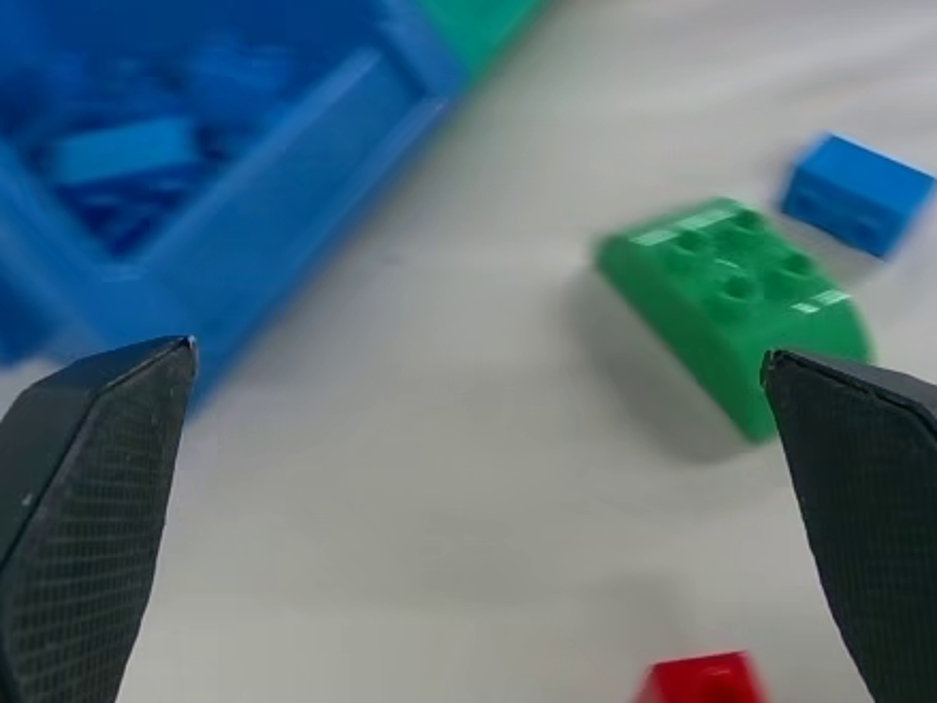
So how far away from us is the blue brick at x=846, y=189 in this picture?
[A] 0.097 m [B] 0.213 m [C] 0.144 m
B
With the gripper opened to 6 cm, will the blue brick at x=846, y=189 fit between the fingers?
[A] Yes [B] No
A
